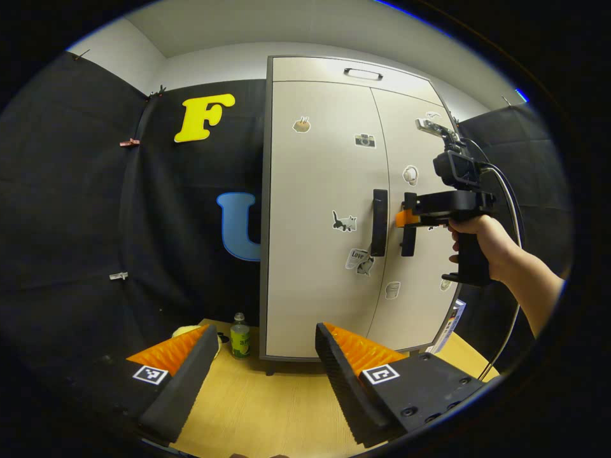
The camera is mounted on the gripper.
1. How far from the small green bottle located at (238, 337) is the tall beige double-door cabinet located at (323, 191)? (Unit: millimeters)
538
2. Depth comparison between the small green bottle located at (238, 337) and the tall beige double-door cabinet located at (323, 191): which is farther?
small green bottle
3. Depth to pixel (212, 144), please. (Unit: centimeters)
70.0
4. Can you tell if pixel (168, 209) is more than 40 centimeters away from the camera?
Yes.
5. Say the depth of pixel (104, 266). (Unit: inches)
20.3
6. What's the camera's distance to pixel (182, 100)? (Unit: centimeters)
66.3
